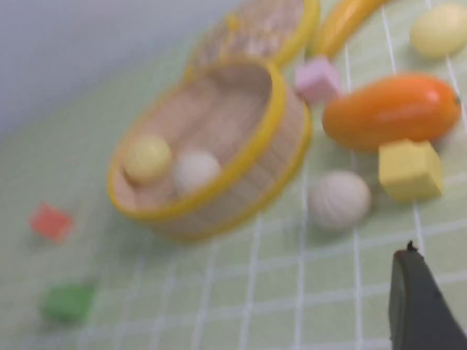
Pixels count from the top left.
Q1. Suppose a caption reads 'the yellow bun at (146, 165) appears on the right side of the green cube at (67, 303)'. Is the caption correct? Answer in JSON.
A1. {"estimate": "yes"}

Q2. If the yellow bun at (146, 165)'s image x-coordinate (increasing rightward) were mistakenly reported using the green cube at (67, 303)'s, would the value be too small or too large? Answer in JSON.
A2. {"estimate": "too small"}

